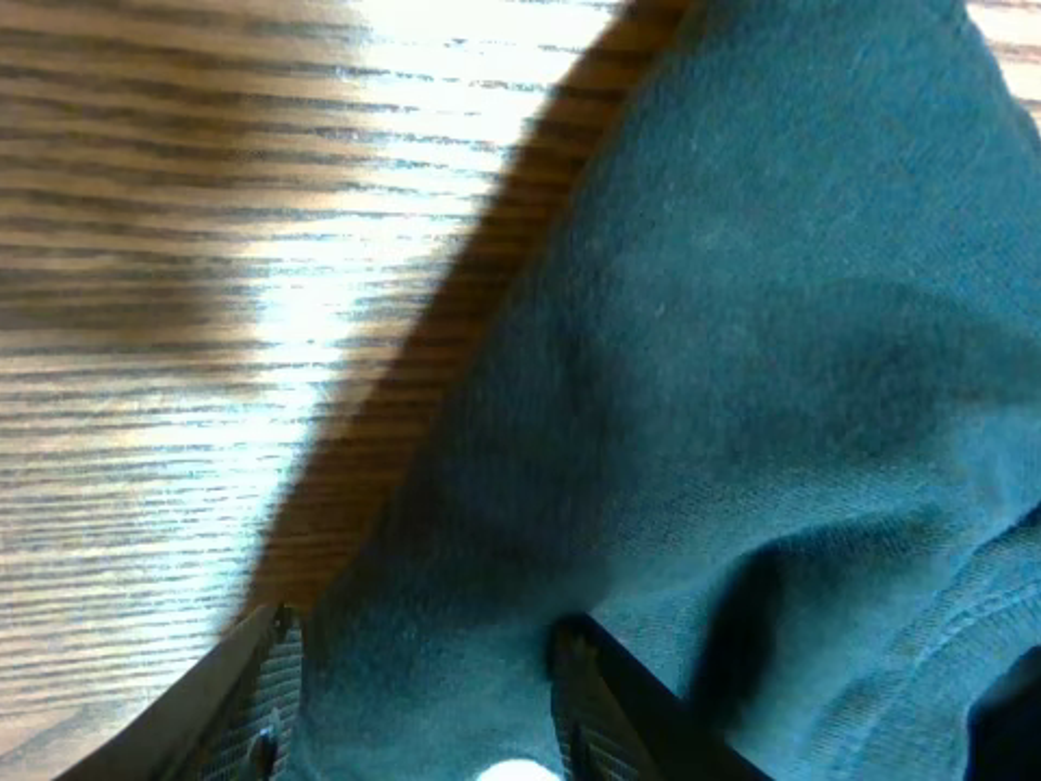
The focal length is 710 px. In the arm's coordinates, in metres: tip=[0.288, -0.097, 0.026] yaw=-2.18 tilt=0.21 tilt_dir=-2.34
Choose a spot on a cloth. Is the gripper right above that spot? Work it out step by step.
Cloth: pixel (773, 452)
Going straight down, the gripper lands at: (390, 503)
Offset right in the image ≈ 0.066 m
Offset up in the image ≈ 0.009 m
Image right, in the arm's axes = (cos(yaw), sin(yaw)) = (cos(-2.18), sin(-2.18)) = (-0.572, -0.820)
Image up, in the arm's axes = (-sin(yaw), cos(yaw)) = (0.820, -0.572)
Move = offset right * image right + offset up * image up = 0.066 * (-0.572, -0.820) + 0.009 * (0.820, -0.572) = (-0.030, -0.059) m
Target = tip + move = (0.288, -0.097) + (-0.030, -0.059) = (0.258, -0.156) m
Distance to move = sqrt((-0.030)^2 + (-0.059)^2) = 0.066 m
Lined up (within 0.02 m)? 0.066 >= 0.02, so no
